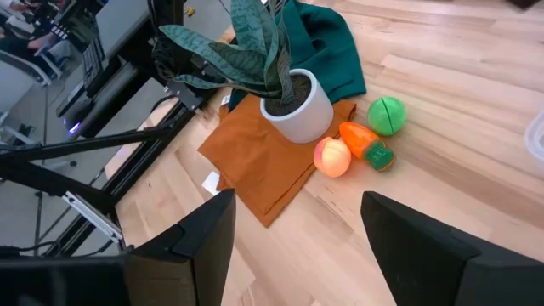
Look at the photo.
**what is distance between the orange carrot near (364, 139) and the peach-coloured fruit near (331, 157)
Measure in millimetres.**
They're about 48mm apart.

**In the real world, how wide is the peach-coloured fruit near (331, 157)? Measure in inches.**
roughly 2.0in

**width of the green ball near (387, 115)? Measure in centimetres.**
Roughly 4.6cm.

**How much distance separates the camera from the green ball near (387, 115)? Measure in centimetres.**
34.9cm from the camera.

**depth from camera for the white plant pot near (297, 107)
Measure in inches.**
The camera is 15.8in from the white plant pot near (297, 107).

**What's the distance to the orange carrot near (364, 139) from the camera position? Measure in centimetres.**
It's about 35.6cm away.

